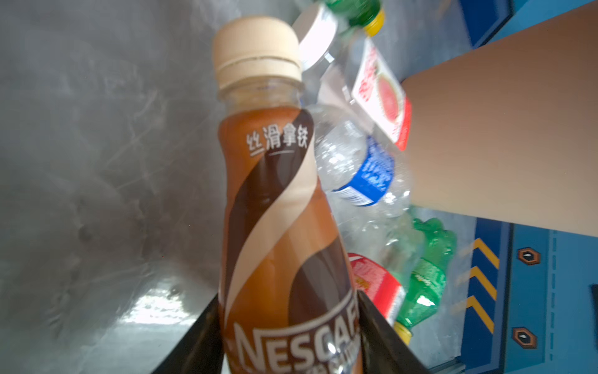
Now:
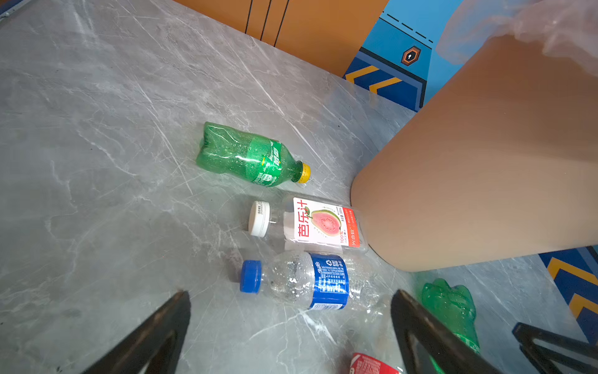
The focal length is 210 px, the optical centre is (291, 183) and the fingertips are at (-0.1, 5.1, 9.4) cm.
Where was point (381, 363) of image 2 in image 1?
[387, 272]
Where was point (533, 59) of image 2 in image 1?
out of view
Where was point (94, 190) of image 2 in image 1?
out of view
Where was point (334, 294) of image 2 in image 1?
[372, 187]
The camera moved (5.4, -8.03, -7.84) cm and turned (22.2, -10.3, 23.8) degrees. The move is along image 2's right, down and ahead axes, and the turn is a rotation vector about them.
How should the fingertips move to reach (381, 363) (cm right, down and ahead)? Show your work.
In image 1: (387, 272)
Lens distortion: small
With the camera's turn undone = (387, 272) rotated by (-22.2, 10.3, -23.8) degrees = (534, 331)
Disparity in x = 534 - 381 = 153 px
Pixels from centre = 534 - 291 = 243 px
Depth = (focal length * move right - pixels from centre * move ahead) / disparity = (210 * 5.4 - 243 * (-7.84)) / 153 = (1134 - (-1905.12)) / 153 = 3039.12 / 153 = 19.9 cm
Right of the camera ≈ 8.6 cm
Down from the camera ≈ 16.0 cm
From the fingertips = (right, down, depth) - fingertips = (8.6, 16.0, 19.9) - (-0.1, 5.1, 9.4) = (8.7, 10.9, 10.5) cm
If I closed now, would that point be between the fingertips? no
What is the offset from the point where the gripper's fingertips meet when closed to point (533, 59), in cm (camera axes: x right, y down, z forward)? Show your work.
In image 1: out of view, so can't triangulate
Estimated depth ≈ 16.3 cm
Right of the camera ≈ 18.9 cm
Down from the camera ≈ -9.0 cm
From the fingertips = (right, down, depth) - fingertips = (18.9, -9.0, 16.3) - (-0.1, 5.1, 9.4) = (19.0, -14.1, 6.9) cm
If I closed now, would that point be between the fingertips? no
